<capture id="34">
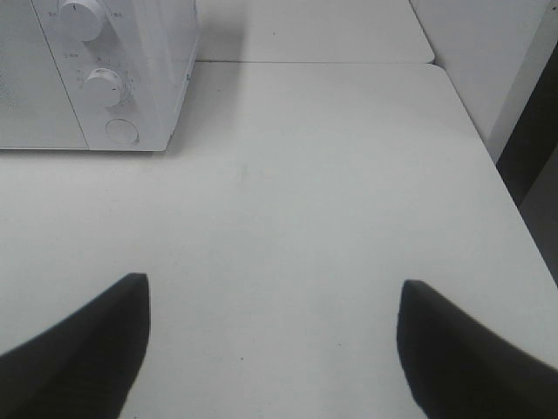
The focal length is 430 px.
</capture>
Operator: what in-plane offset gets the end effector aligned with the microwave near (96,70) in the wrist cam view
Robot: Left: 17.6 cm, then up: 3.0 cm
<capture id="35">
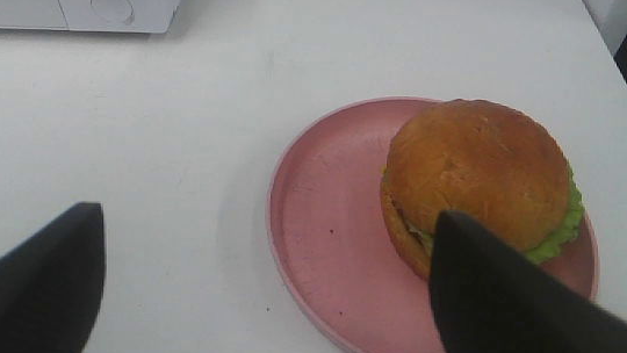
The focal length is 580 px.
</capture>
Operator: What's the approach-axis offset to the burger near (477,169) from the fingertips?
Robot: About 17.4 cm
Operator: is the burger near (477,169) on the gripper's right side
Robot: Yes
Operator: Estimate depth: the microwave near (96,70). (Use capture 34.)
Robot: About 44.2 cm
